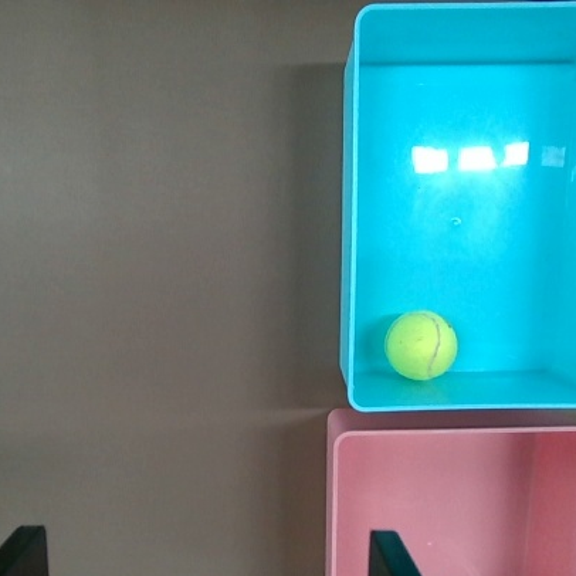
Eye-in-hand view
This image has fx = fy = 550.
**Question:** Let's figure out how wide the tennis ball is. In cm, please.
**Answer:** 6.4 centimeters

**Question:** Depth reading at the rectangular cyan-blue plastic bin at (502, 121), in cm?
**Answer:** 52.1 centimeters

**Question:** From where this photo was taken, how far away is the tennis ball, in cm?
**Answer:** 50.1 centimeters

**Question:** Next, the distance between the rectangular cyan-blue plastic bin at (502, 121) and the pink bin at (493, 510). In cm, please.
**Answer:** 39.7 centimeters

